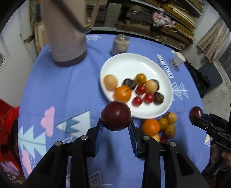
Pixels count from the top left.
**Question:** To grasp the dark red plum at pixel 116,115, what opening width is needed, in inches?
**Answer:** Approximately 1.5 in.

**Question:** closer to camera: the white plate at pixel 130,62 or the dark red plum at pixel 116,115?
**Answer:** The dark red plum.

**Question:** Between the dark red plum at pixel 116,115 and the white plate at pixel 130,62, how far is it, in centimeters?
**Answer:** Approximately 29.3 cm.

